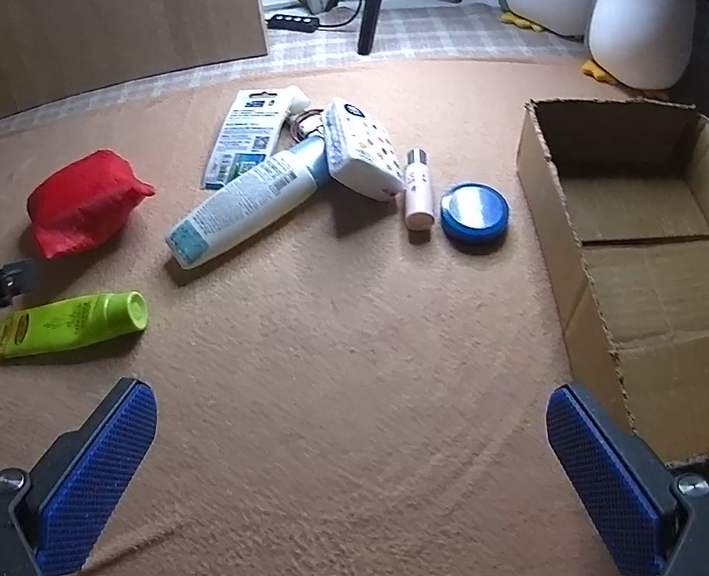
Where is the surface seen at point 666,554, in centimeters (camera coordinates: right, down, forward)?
(5.2, 4.7, 5.6)

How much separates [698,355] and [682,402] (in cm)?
3.8

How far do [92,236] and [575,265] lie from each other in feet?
1.13

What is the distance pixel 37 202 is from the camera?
1.085ft

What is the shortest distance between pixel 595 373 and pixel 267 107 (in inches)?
13.54

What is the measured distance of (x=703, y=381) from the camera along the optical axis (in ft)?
0.79

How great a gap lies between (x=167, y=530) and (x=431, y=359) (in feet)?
0.63

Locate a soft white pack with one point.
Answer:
(363,149)

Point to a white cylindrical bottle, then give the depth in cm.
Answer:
(246, 206), 32.7 cm

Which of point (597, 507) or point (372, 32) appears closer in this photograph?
point (597, 507)

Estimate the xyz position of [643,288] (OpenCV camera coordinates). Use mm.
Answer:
(204, 4, 284)

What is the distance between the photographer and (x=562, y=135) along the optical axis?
324mm

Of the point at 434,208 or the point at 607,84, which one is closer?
the point at 434,208

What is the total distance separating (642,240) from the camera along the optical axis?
302mm

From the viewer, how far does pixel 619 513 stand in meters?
0.07

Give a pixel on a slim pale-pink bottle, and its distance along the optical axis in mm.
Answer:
[419, 198], 324 mm

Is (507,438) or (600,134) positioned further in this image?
(600,134)

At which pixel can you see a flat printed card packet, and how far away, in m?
(246, 138), 0.382 m

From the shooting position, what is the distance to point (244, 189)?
33.1 cm

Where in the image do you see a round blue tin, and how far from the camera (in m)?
(474, 215), 0.319 m

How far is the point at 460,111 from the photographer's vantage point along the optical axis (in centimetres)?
40.1

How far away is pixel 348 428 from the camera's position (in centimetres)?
26.3
